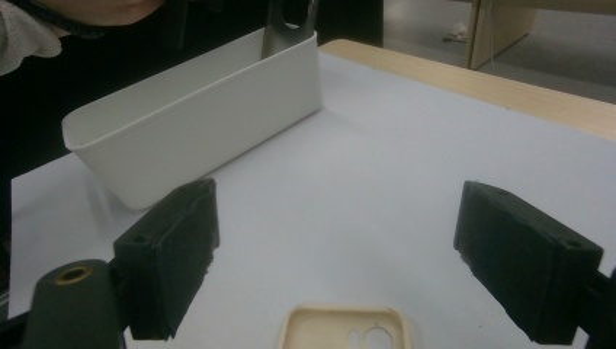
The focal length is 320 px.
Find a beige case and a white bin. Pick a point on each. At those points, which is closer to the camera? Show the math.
Beige case: pixel (321, 326), depth ≈ 21.3 cm
White bin: pixel (161, 131), depth ≈ 30.2 cm
Comparison: 21.3 < 30.2
Closer: beige case
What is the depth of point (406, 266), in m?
0.23
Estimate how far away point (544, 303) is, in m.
0.07
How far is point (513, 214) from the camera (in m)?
0.07
